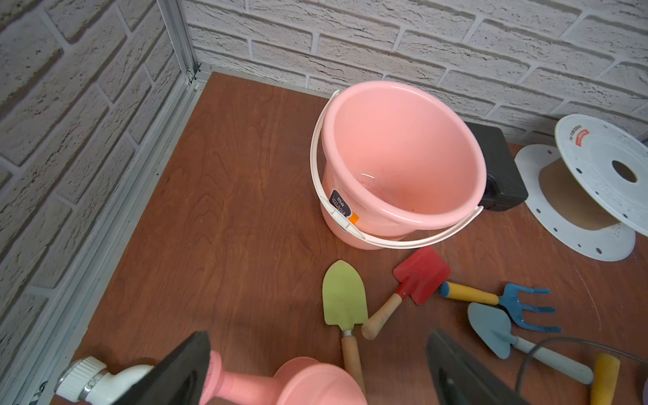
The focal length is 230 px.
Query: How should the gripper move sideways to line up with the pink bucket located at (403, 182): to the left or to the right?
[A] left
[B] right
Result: B
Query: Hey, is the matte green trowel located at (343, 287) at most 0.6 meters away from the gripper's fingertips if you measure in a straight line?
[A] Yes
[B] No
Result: A
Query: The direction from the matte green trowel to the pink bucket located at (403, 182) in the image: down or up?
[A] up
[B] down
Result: A
